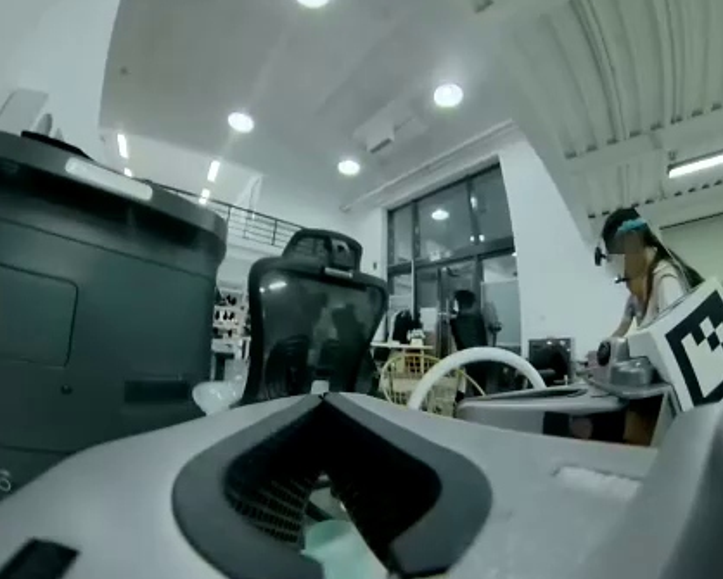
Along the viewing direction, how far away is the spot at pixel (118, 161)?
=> I'd say 3553 mm.
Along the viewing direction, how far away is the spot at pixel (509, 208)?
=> I'd say 4284 mm.
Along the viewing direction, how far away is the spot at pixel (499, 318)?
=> I'd say 4442 mm.
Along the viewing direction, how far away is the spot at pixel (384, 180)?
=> I'd say 6075 mm.
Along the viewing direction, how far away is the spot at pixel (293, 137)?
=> I'd say 4735 mm.
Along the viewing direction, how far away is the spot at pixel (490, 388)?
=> I'd say 1417 mm.
